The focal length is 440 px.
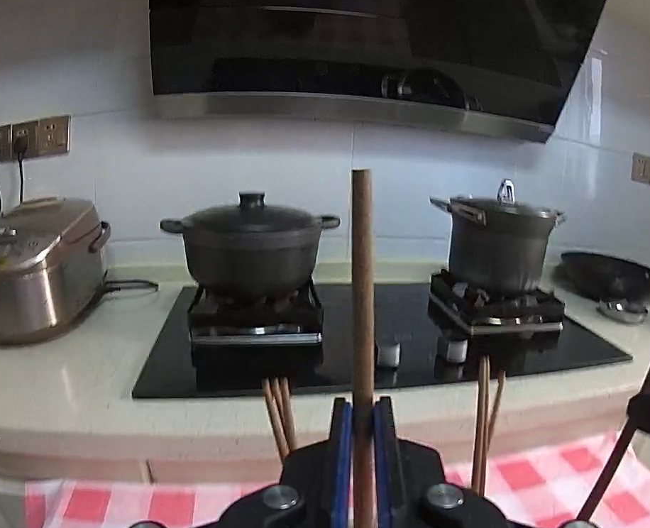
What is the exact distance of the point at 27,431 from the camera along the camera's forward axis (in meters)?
0.41

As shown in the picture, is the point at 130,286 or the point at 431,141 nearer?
the point at 130,286

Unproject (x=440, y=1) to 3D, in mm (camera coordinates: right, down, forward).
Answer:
(207, -510, 714)

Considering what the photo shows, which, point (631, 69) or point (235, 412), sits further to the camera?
point (631, 69)

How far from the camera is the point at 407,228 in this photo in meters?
1.07

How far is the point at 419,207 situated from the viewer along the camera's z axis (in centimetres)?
105.8

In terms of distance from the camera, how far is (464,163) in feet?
3.43

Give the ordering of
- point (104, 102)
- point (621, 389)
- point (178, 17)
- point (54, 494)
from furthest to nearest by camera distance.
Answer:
point (104, 102) → point (178, 17) → point (621, 389) → point (54, 494)

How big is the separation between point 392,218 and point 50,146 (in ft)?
2.82

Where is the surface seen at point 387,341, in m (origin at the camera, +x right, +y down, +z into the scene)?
(0.087, 0.107, 0.603)

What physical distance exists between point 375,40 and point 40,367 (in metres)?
0.82

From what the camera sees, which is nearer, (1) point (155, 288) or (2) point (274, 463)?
(2) point (274, 463)

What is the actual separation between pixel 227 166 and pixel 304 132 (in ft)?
0.62

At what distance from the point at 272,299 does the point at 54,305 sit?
1.251 feet

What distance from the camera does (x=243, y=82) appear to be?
2.651 ft

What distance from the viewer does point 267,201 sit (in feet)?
3.29

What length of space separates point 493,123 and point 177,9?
716mm

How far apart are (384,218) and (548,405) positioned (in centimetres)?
63.8

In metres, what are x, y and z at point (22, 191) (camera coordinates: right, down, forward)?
(-0.749, -0.196, 0.885)

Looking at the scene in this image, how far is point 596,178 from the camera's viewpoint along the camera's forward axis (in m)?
1.11

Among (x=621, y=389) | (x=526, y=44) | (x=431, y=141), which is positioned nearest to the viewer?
(x=621, y=389)

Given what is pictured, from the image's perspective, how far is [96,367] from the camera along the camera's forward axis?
22.59 inches

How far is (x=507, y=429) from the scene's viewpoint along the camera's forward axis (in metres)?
0.51
